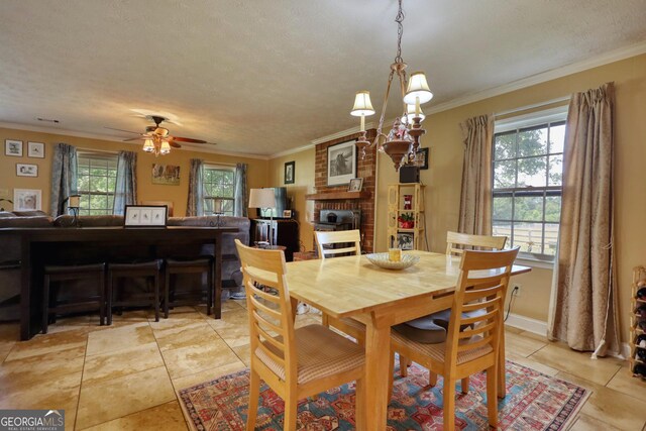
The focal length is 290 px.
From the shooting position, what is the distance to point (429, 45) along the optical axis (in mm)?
2215

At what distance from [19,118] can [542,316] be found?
7.10m

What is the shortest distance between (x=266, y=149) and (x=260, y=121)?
2093mm

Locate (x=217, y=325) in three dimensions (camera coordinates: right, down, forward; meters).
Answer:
(-0.97, 1.01, 2.70)

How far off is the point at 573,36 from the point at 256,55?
7.63 feet

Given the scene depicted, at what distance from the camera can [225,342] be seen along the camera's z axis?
236cm

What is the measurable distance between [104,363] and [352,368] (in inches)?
71.4

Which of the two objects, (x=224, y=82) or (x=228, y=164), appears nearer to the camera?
(x=224, y=82)

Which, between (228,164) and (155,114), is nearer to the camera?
(155,114)

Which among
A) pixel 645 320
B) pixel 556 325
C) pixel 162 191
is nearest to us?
pixel 645 320

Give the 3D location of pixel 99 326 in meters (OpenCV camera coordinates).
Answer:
(-1.98, 0.98, 2.60)

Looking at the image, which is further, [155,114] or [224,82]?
[155,114]

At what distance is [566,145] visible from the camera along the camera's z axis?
96.3 inches

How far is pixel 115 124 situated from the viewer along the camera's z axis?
182 inches

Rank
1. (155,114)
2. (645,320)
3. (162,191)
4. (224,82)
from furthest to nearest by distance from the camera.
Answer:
(162,191) → (155,114) → (224,82) → (645,320)

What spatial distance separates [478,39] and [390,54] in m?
0.63

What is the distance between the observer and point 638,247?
218cm

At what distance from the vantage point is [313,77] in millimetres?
2803

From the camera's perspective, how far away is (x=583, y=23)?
1.91 metres

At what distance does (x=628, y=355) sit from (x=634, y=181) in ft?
4.24

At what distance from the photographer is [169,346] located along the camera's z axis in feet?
7.46

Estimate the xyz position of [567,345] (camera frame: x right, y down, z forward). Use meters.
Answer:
(2.02, 1.07, 2.42)

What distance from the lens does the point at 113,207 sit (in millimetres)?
5496
